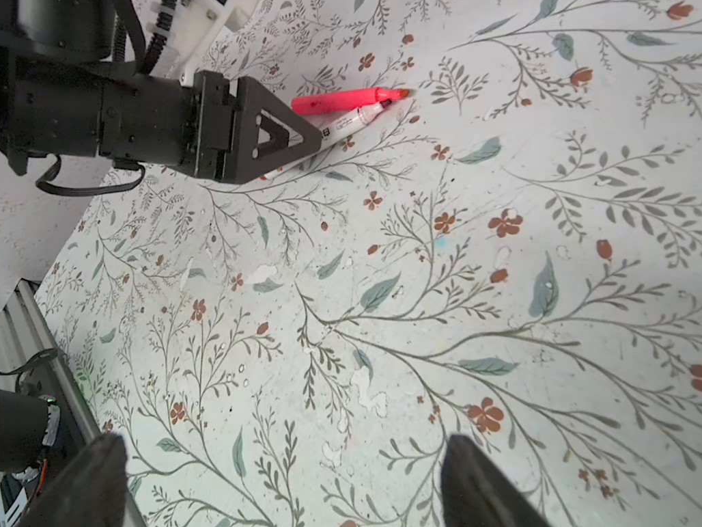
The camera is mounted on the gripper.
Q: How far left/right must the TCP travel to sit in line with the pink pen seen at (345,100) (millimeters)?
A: 55 mm to the right.
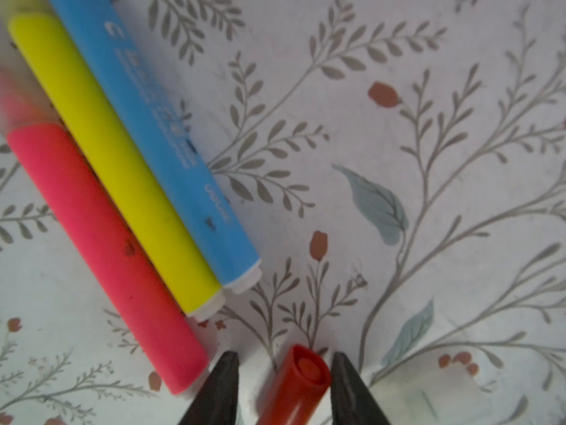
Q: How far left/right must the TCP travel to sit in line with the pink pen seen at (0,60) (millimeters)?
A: 95 mm to the left.
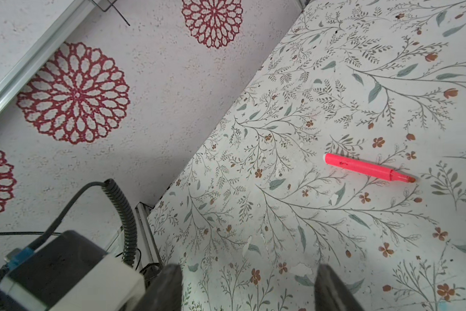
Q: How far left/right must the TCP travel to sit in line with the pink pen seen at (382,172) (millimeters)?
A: 172 mm to the right.
